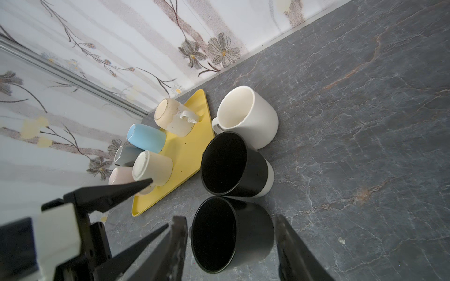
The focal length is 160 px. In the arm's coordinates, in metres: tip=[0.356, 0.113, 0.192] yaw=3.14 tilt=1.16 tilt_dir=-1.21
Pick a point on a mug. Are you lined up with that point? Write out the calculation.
Mug: pixel (253, 233)
Spot straight below the gripper: (313, 233)
Offset right in the picture ≈ -0.058 m
Offset up in the picture ≈ 0.000 m
Picture right, in the arm's axes = (cos(yaw), sin(yaw)) = (cos(3.14), sin(3.14)) = (-1.000, 0.002)
Picture up, in the arm's axes = (-sin(yaw), cos(yaw)) = (-0.002, -1.000)
Move = offset right × picture right + offset up × picture up = -0.058 × (-1.000, 0.002) + 0.000 × (-0.002, -1.000) = (0.058, 0.000) m
Target = tip + move = (0.356, 0.113) + (0.058, 0.000) = (0.414, 0.113) m
Distance to move = √(0.058² + 0.000²) = 0.058 m
Lined up (within 0.02 m)? 0.058 ≥ 0.02, so no
